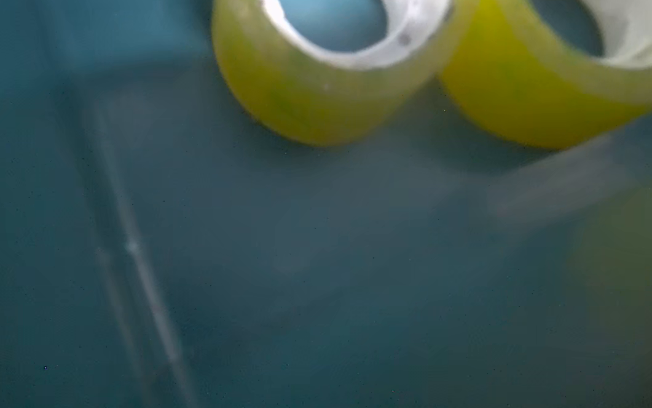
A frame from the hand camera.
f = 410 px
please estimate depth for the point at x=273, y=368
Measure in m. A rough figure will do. approx. 0.13 metres
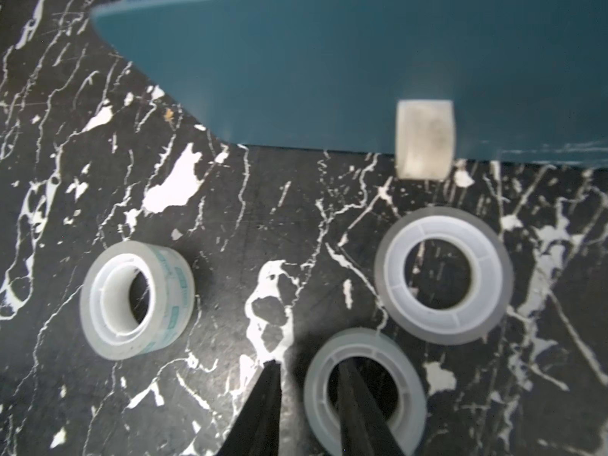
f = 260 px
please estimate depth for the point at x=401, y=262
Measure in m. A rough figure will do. approx. 0.10 metres
